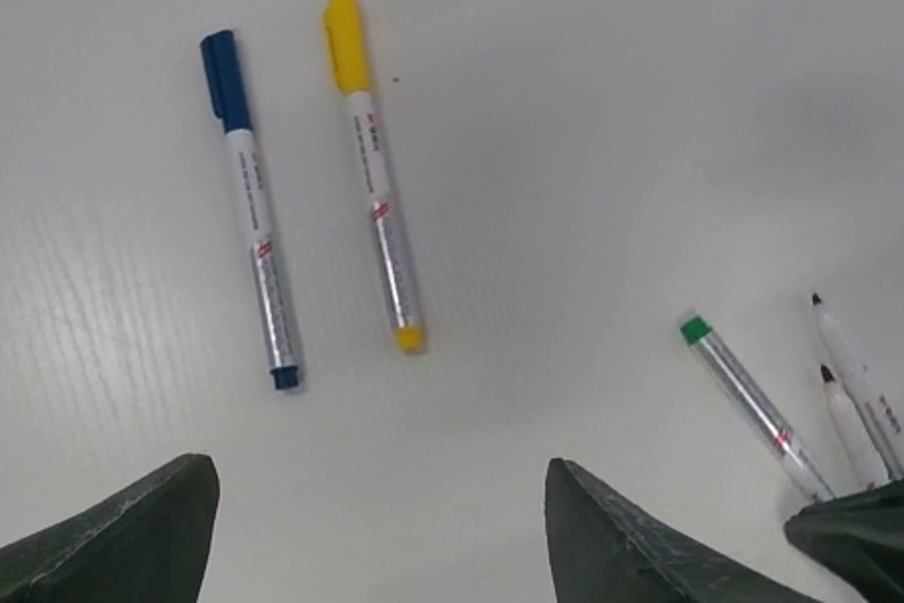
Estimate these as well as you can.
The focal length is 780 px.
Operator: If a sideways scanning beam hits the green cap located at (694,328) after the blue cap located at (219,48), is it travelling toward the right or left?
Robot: right
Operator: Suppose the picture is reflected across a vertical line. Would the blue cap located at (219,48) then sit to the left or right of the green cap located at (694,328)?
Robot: right
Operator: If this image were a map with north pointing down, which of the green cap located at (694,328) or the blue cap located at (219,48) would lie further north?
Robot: the green cap
